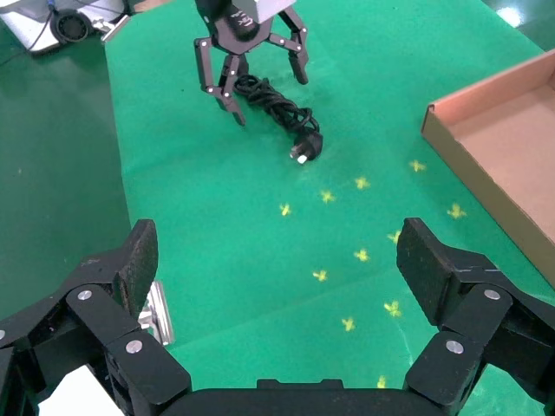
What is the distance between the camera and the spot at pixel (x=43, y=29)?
143.7 centimeters
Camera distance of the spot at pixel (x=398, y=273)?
38.6 centimeters
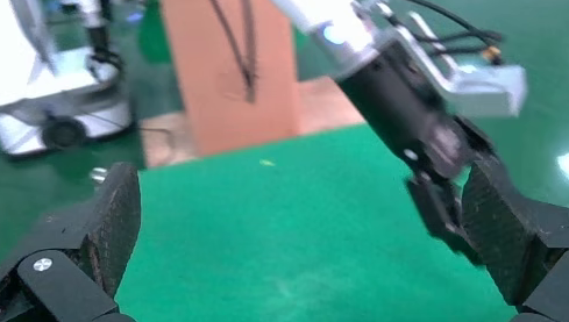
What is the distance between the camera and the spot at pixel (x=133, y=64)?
237.0 centimeters
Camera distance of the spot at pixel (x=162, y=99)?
209.9 centimeters
